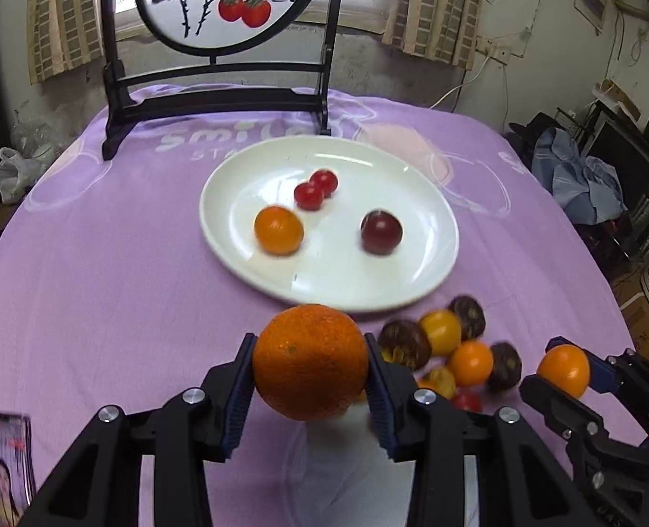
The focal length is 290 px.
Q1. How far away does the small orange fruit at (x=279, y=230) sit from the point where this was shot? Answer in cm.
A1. Roughly 23.3 cm.

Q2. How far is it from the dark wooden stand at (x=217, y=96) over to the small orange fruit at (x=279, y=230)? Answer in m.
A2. Approximately 0.309 m.

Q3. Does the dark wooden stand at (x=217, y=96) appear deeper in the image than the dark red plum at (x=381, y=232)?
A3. yes

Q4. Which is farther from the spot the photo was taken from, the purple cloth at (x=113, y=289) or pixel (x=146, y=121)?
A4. Pixel (x=146, y=121) is the more distant one.

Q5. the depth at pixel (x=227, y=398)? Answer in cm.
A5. 7.6 cm from the camera.

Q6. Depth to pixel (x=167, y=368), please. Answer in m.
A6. Roughly 0.181 m.

